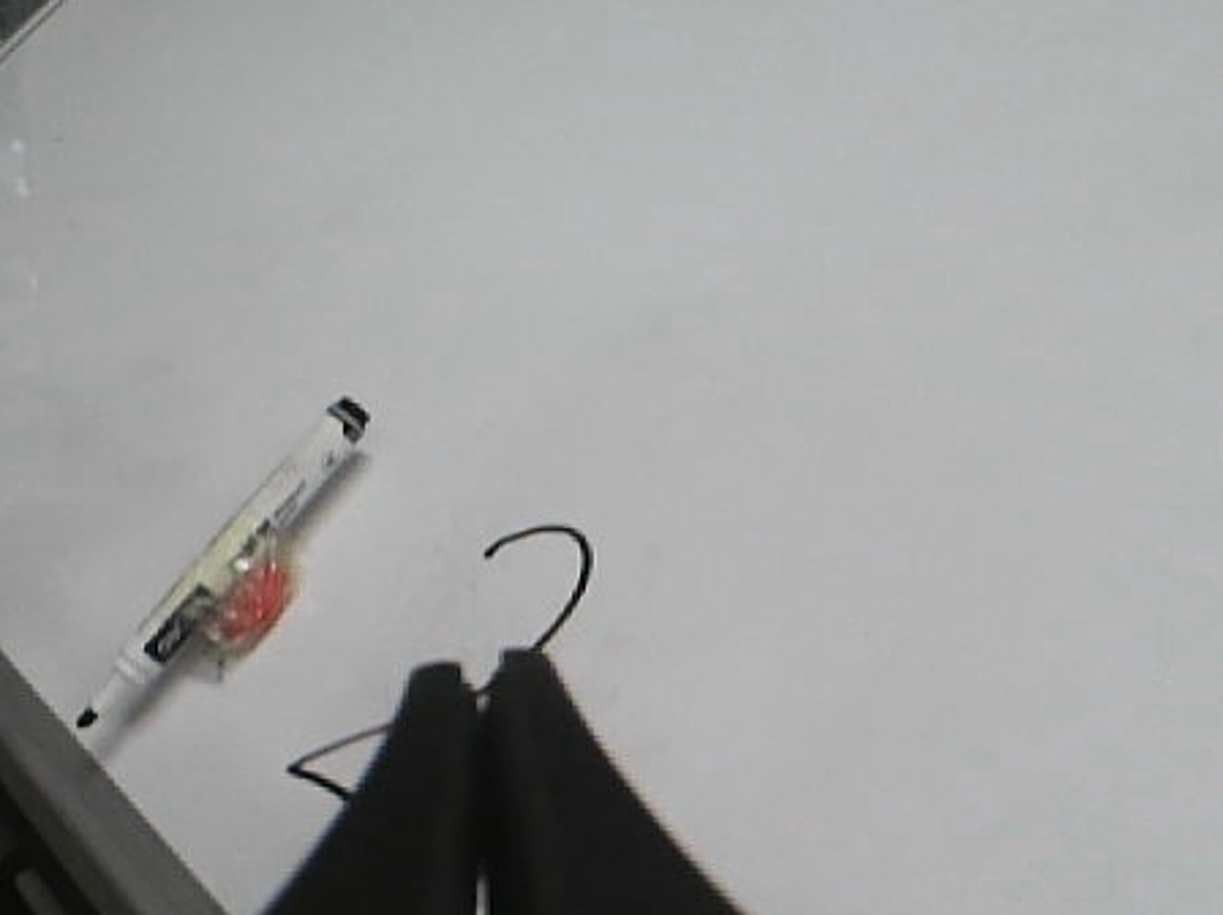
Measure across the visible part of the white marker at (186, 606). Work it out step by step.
Physical span ≈ 13.6 cm
Endpoints: (82, 726), (362, 406)
Apparent span = sqrt((362 - 82)^2 + (726 - 406)^2) = 425 px
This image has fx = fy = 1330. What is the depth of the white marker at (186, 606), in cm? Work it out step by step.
Depth = focal length * physical span / apparent span = 1330 * 13.6 / 425 = 42.6 cm
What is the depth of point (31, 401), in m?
0.602
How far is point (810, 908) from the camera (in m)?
0.305
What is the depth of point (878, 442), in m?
0.369
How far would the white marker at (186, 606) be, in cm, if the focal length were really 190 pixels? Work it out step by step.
Depth = focal length * physical span / apparent span = 190 * 13.6 / 425 = 6.1 cm
